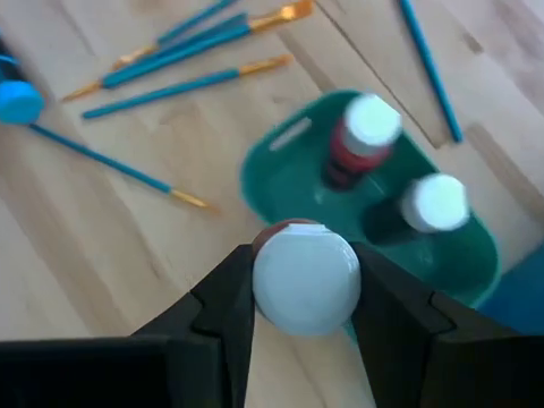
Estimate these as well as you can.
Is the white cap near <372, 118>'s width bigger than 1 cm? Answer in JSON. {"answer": true}
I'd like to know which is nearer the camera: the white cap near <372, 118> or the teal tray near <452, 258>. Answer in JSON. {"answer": "white cap"}
